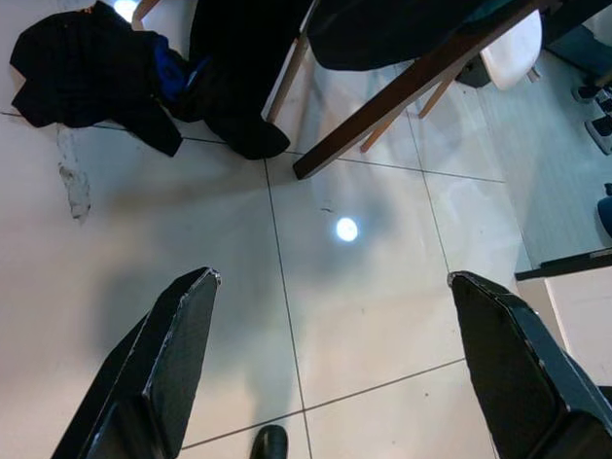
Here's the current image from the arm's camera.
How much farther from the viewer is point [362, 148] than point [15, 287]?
About 49.5 centimetres

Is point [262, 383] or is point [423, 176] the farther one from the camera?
Point [423, 176]

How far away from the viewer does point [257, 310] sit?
About 80.4 centimetres

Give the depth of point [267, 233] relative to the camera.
About 85.8 centimetres

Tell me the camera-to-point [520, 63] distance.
About 89.3 centimetres

